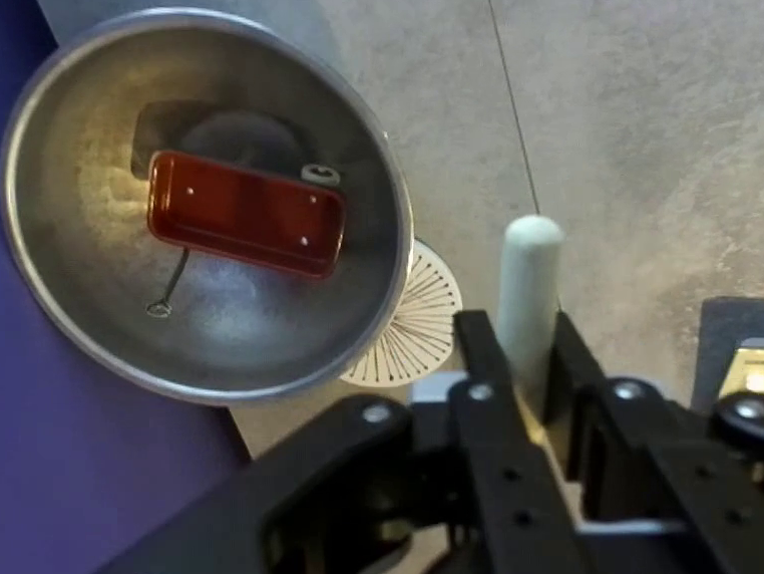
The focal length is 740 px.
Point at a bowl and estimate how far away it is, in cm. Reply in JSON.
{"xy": [184, 80], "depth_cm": 37.3}
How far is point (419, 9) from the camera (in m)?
0.36
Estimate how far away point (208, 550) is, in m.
0.09
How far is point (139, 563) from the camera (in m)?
0.09
